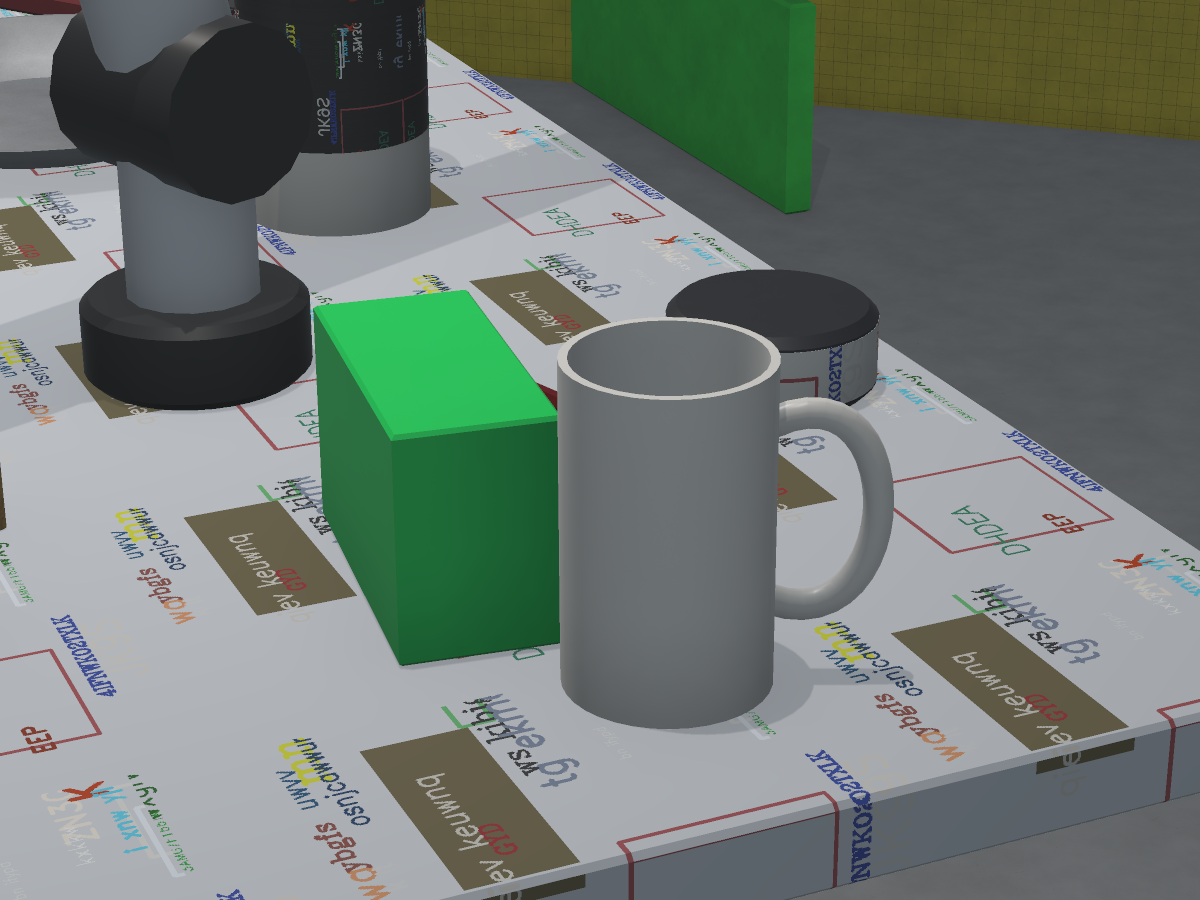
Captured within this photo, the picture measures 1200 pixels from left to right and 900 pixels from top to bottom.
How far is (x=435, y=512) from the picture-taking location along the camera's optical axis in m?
0.882

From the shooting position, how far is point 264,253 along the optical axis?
1.267 m

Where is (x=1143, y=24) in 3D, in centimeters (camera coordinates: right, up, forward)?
(72.0, 56.4, 368.8)

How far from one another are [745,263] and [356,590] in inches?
14.18

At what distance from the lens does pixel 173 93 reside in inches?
40.91

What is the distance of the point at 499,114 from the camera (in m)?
1.465

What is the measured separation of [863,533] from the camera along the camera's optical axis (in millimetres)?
871

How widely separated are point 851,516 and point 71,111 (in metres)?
0.345

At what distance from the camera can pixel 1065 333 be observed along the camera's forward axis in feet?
10.085

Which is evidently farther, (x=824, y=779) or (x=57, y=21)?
(x=57, y=21)

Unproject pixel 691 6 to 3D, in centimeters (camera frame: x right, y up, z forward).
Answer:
(11.8, 57.2, 358.6)

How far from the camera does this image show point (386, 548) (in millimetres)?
897

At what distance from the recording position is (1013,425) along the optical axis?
9.310 feet

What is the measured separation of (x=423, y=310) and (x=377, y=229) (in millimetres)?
331

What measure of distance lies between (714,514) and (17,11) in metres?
0.953

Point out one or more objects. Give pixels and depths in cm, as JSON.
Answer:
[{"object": "block", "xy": [439, 475], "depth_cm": 87.7}]

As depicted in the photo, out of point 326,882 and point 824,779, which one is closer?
point 326,882

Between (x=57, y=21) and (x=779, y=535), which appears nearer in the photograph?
(x=779, y=535)
